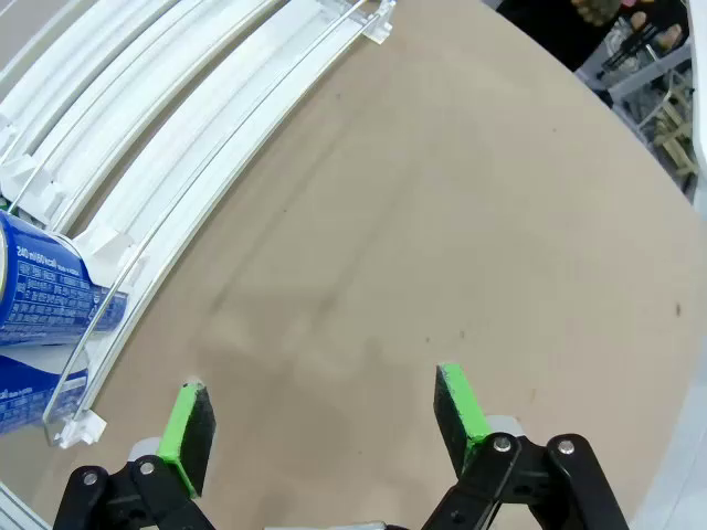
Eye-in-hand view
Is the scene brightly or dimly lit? Brightly
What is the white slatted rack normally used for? It is used to hold and organise items such as drink cans.
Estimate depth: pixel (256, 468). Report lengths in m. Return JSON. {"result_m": 0.229}
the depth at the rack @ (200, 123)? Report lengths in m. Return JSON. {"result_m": 0.244}
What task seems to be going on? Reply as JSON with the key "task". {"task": "handling drink cans at a rack with a two-fingered gripper"}
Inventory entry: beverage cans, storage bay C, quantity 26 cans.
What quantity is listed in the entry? 26 cans
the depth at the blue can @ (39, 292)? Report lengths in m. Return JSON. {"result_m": 0.116}
